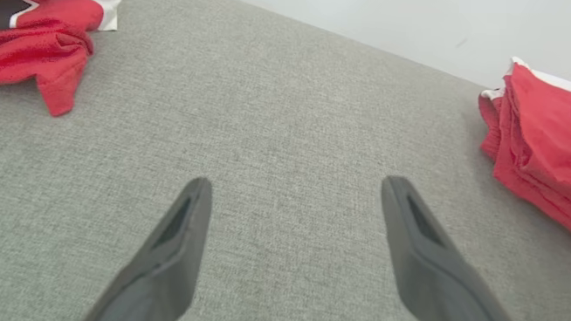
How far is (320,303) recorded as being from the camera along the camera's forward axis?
0.623 feet

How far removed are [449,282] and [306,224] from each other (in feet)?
0.475

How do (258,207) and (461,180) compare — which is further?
(461,180)

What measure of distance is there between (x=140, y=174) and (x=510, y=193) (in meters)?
0.244

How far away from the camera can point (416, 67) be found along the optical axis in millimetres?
445

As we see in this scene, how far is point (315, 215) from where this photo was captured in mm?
224

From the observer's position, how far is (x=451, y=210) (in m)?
0.259

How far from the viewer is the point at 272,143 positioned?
25.5 cm

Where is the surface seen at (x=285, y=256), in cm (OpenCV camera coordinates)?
(0.0, 4.6, 20.1)

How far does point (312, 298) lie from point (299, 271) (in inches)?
0.55

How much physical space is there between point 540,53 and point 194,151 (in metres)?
0.609

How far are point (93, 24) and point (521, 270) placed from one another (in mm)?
284

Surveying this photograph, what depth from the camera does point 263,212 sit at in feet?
0.709

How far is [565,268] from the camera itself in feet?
0.828

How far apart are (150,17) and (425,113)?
0.233m

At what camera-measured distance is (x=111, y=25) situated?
30.0 centimetres

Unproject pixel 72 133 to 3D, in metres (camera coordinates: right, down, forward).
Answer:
(-0.109, -0.014, 0.219)

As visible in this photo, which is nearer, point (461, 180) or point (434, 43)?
point (461, 180)

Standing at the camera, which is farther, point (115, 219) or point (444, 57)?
point (444, 57)

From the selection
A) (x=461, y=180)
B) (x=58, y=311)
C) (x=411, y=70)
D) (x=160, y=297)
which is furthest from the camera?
(x=411, y=70)

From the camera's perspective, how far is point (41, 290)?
0.532ft

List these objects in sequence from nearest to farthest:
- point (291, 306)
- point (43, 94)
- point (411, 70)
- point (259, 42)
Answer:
point (291, 306)
point (43, 94)
point (259, 42)
point (411, 70)

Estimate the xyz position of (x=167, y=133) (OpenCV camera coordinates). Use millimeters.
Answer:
(-65, -14, 236)
